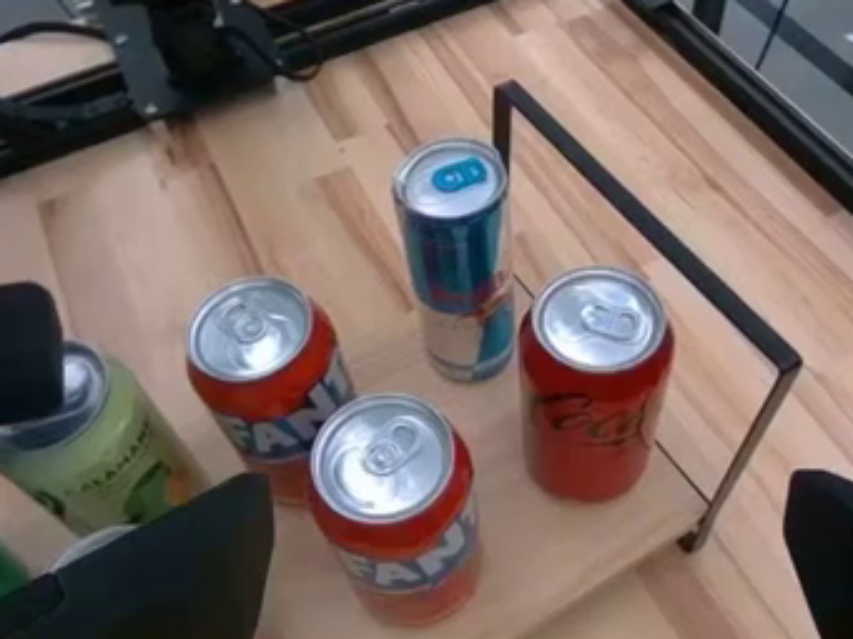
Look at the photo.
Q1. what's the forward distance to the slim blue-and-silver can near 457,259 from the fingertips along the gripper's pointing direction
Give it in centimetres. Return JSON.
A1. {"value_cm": 27.7}

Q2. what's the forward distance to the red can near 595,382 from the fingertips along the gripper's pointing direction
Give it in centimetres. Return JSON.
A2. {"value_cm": 20.6}

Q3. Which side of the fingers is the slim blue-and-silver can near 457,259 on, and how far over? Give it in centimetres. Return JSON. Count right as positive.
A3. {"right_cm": -1.4}

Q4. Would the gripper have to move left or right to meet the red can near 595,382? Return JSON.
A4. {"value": "right"}

